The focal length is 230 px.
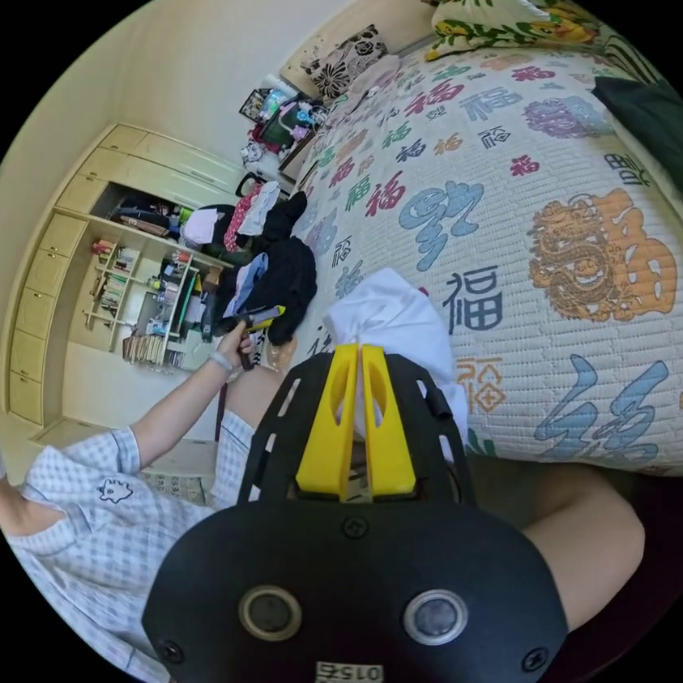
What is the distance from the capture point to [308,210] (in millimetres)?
825

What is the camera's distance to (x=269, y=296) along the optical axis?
0.69 metres

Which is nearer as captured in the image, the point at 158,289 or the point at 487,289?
the point at 487,289

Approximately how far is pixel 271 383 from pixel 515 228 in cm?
62.4

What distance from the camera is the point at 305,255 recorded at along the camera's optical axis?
0.61 meters

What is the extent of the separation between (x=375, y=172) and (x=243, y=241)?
1462mm

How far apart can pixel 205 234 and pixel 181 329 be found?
1.15m

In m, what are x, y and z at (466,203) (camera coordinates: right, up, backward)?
(0.193, 0.221, -0.291)

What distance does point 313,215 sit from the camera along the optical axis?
747mm

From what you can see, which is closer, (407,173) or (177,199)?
(407,173)

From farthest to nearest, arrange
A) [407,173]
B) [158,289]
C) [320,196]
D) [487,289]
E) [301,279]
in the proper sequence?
[158,289], [320,196], [301,279], [407,173], [487,289]

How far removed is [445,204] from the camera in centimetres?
32.2

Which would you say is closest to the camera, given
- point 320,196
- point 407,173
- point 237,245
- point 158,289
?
point 407,173

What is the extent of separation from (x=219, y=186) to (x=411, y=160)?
9.667ft

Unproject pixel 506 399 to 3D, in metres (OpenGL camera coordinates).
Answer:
(0.178, -0.061, -0.201)

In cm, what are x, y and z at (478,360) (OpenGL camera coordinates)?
(15.9, -2.1, -23.5)

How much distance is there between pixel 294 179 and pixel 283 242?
1.72 meters

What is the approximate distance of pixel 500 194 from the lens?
0.806 feet

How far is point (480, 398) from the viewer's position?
8.83 inches

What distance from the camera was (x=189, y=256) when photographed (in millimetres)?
2188

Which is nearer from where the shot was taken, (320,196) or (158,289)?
(320,196)

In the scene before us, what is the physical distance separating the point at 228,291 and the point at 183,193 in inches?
98.96

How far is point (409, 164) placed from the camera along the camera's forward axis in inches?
16.34
